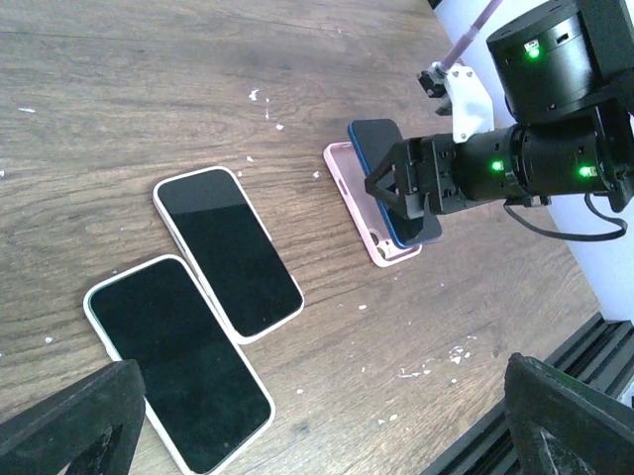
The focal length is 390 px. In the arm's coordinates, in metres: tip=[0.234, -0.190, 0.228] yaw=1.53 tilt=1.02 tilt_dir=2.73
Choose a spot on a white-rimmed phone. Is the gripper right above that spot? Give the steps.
White-rimmed phone: pixel (151, 314)
Spot straight below the gripper: (167, 422)
Error right in the picture ≈ -0.023 m
Error up in the picture ≈ 0.070 m
Picture right, in the arm's axes = (cos(yaw), sin(yaw)) = (cos(1.53), sin(1.53)) = (0.041, 0.999)
Picture up, in the arm's axes = (-sin(yaw), cos(yaw)) = (-0.999, 0.041)
Move = error right × picture right + error up × picture up = -0.023 × (0.041, 0.999) + 0.070 × (-0.999, 0.041) = (-0.071, -0.020) m
Goal = tip + move = (0.234, -0.190) + (-0.071, -0.020) = (0.163, -0.210) m
Length of the move = √((-0.071)² + (-0.020)²) = 0.074 m
Lined up (within 0.02 m)? 0.074 ≥ 0.02, so no
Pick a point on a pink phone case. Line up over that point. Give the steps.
Pink phone case: pixel (340, 155)
Spot straight below the gripper: (167, 422)
Error right in the picture ≈ 0.148 m
Error up in the picture ≈ 0.290 m
Picture right, in the arm's axes = (cos(yaw), sin(yaw)) = (cos(1.53), sin(1.53)) = (0.041, 0.999)
Picture up, in the arm's axes = (-sin(yaw), cos(yaw)) = (-0.999, 0.041)
Move = error right × picture right + error up × picture up = 0.148 × (0.041, 0.999) + 0.290 × (-0.999, 0.041) = (-0.284, 0.160) m
Goal = tip + move = (0.234, -0.190) + (-0.284, 0.160) = (-0.050, -0.030) m
Length of the move = √((-0.284)² + 0.160²) = 0.326 m
Lined up before the move (within 0.02 m)? 0.326 ≥ 0.02, so no
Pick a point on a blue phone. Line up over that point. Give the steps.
Blue phone: pixel (372, 138)
Spot straight below the gripper: (167, 422)
Error right in the picture ≈ 0.159 m
Error up in the picture ≈ 0.281 m
Picture right, in the arm's axes = (cos(yaw), sin(yaw)) = (cos(1.53), sin(1.53)) = (0.041, 0.999)
Picture up, in the arm's axes = (-sin(yaw), cos(yaw)) = (-0.999, 0.041)
Move = error right × picture right + error up × picture up = 0.159 × (0.041, 0.999) + 0.281 × (-0.999, 0.041) = (-0.274, 0.170) m
Goal = tip + move = (0.234, -0.190) + (-0.274, 0.170) = (-0.040, -0.020) m
Length of the move = √((-0.274)² + 0.170²) = 0.322 m
Lined up before the move (within 0.02 m)? 0.322 ≥ 0.02, so no
